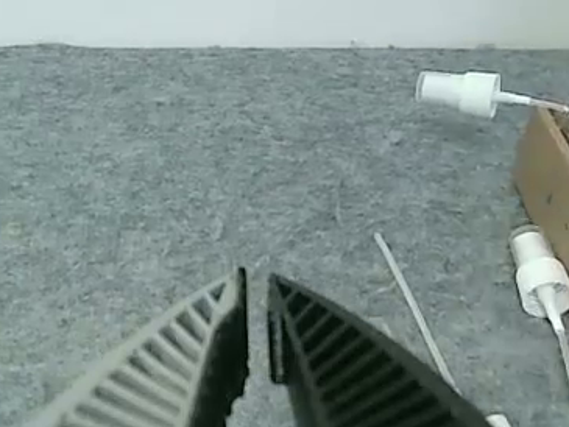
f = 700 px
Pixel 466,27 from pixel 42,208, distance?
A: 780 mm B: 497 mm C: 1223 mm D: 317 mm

D: 317 mm

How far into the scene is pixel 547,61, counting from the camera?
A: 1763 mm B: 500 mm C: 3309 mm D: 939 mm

B: 500 mm

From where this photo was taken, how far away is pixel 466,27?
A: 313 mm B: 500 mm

B: 500 mm

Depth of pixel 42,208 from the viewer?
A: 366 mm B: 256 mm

A: 366 mm

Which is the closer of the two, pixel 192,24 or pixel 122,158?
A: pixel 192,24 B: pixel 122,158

B: pixel 122,158

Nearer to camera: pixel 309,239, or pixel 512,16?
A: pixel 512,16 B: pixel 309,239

B: pixel 309,239

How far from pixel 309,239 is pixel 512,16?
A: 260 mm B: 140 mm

A: 260 mm

